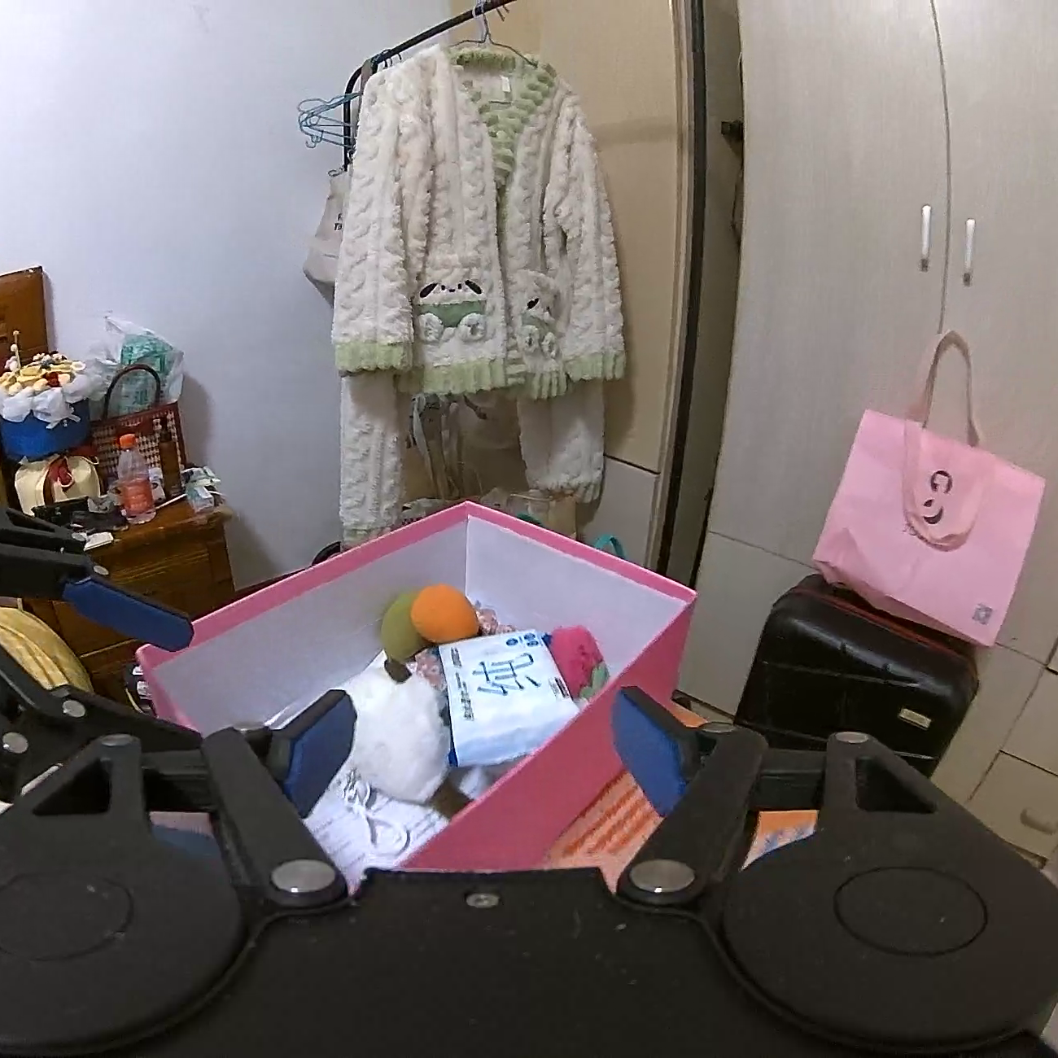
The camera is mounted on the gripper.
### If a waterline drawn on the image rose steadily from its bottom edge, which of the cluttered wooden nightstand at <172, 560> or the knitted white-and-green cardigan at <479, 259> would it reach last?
The knitted white-and-green cardigan.

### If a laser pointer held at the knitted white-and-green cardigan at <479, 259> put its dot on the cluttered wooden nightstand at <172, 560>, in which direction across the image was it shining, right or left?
Left.

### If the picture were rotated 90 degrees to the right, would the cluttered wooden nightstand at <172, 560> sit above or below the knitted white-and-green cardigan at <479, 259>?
Above.

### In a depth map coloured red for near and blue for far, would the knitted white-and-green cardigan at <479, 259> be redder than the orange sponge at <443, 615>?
No.

